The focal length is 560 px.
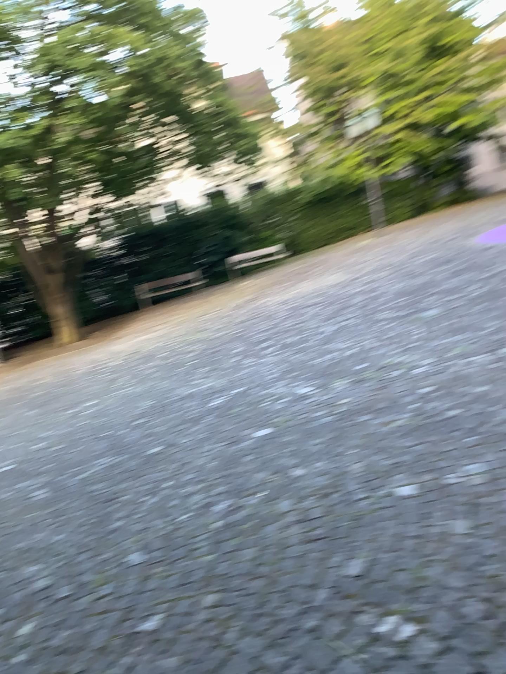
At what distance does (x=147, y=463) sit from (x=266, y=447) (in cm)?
91

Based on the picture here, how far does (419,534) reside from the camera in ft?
7.25

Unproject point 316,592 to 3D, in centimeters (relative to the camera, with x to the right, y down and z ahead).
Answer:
(24, 97, 207)

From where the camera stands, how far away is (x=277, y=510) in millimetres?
2756

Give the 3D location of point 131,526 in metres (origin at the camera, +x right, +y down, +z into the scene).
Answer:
(-0.65, 1.07, 3.04)

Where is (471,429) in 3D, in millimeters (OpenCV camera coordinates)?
(1165, 528, 2965)

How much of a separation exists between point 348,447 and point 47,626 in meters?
1.74

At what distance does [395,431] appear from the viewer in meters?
3.21

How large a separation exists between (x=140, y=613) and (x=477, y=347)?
3.05m

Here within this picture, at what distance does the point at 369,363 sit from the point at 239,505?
209 cm

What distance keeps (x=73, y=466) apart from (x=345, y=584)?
2878mm

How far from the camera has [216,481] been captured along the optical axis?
3.30 metres

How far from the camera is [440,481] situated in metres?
2.55

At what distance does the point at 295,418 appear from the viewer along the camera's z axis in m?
3.93

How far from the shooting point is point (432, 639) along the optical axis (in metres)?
1.69

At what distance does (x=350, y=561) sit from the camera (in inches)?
86.0

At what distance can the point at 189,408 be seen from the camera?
4.97 m

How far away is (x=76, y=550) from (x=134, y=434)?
176cm
